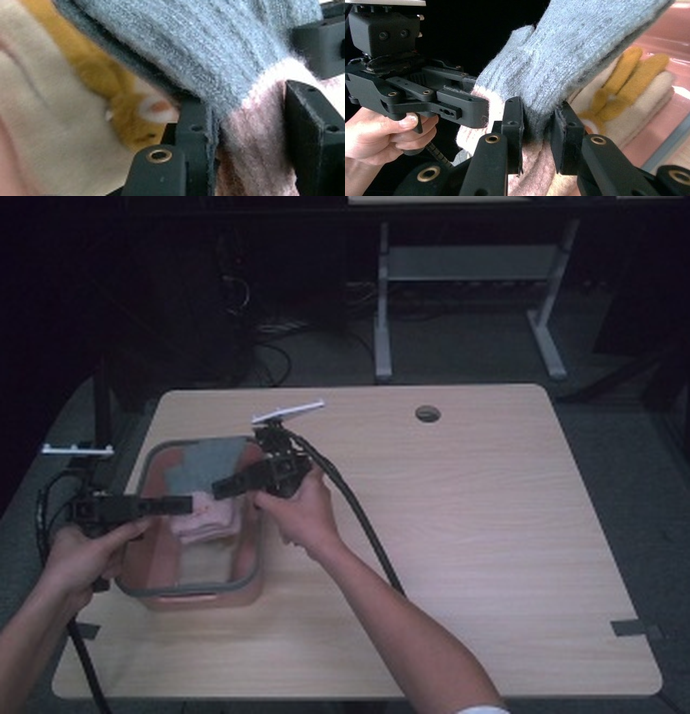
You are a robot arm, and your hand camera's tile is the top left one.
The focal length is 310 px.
**quick check: the spot at 152,22 or the spot at 327,126 closer to cam? Return JSON.**
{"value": "spot at 327,126"}

**Could you check if the pink cuff @ 256,189 is closer to the camera than 4 centimetres? Return JSON.**
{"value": false}

**How much farther from the camera is the spot at 155,126 than the spot at 191,38 in centimetres? Return JSON.**
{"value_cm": 10.1}

**How much farther than the spot at 224,92 is the spot at 97,100 from the camera in centimetres? Return JSON.**
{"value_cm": 10.7}

